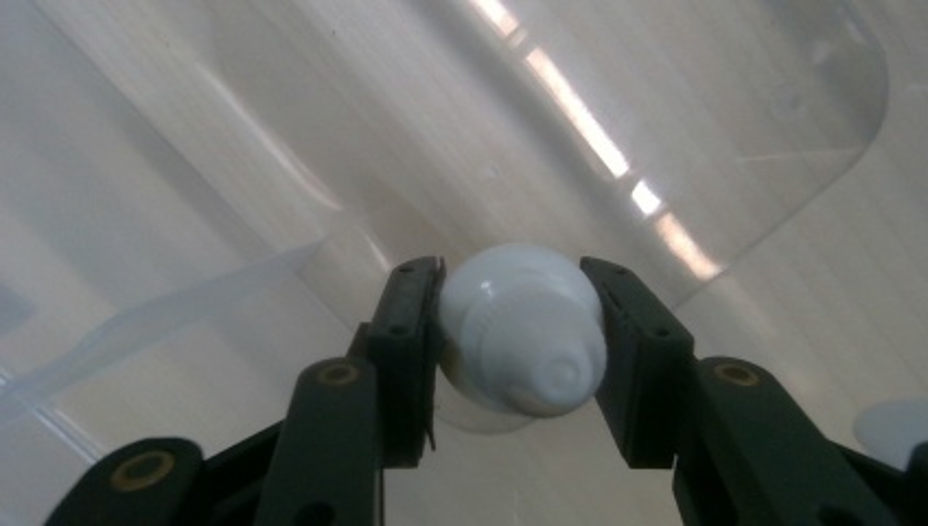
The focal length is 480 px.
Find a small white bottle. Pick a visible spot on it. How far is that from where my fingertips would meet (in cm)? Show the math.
Where the fingertips would meet: pixel (500, 290), depth ≈ 11.2 cm
Small white bottle: pixel (519, 310), depth ≈ 7.4 cm
Forward = object depth - fingertip depth = 7.4 - 11.2 = -3.8 cm
Right of the fingertips ≈ 0.0 cm
Down from the fingertips ≈ 0.1 cm
Straight-line distance = √(forward² + right² + down²) = √((-3.8)² + 0.0² + 0.1²) = 3.8 cm
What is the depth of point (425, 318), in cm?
8.4
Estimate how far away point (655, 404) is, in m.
0.075
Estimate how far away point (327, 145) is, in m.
0.149
